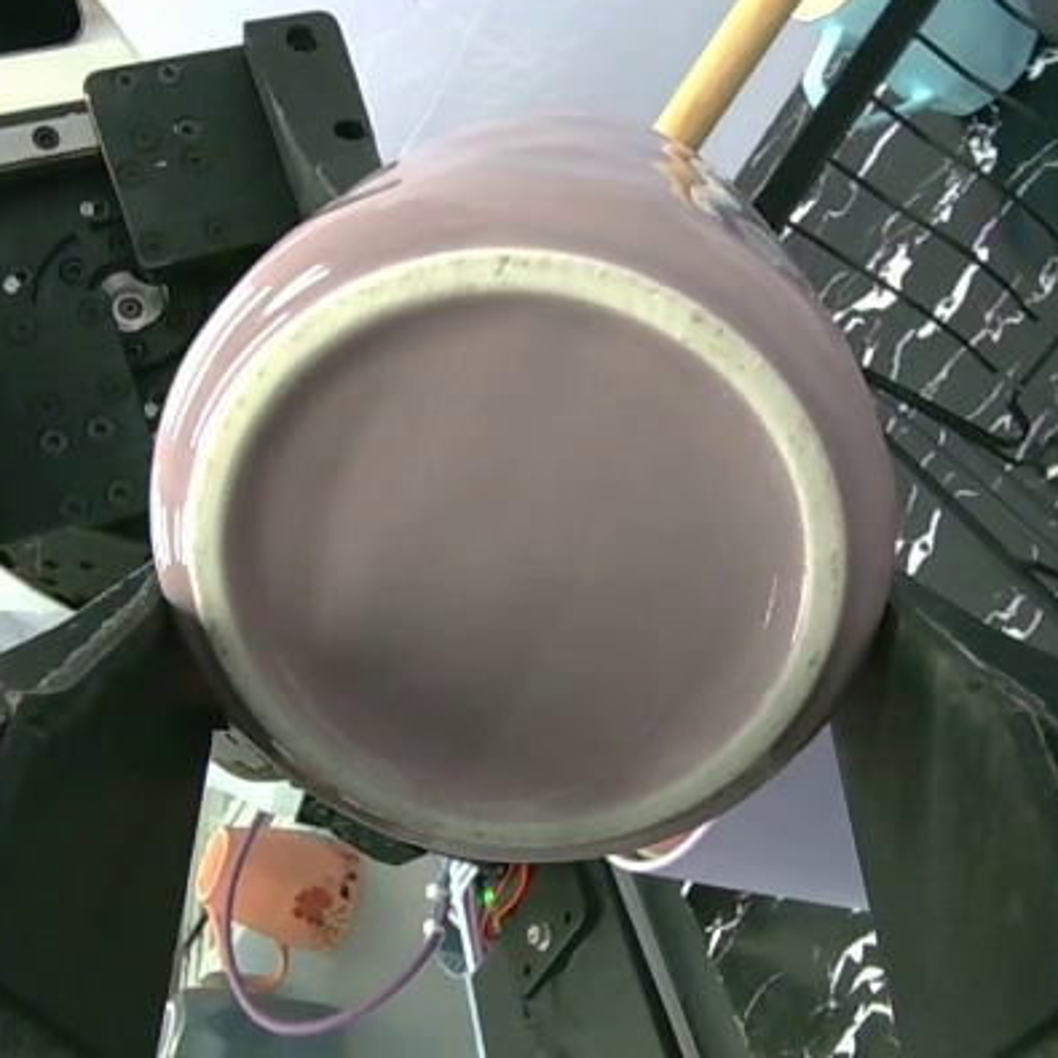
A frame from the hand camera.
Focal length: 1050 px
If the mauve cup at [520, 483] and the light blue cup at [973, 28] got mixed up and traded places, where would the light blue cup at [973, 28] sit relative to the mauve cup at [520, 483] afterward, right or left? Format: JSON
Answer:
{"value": "left"}
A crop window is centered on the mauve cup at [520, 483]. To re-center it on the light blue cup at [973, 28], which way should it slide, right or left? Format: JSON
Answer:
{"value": "right"}
